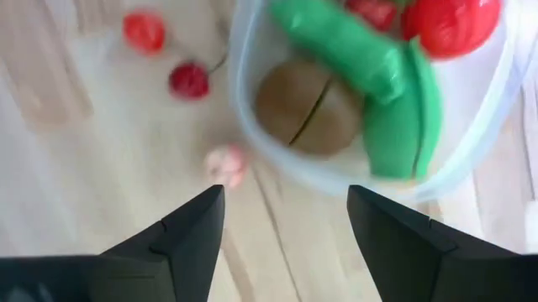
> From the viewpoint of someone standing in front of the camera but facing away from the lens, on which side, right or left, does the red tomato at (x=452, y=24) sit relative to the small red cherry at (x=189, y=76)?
right
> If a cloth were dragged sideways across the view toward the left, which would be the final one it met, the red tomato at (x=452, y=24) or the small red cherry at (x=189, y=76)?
the small red cherry
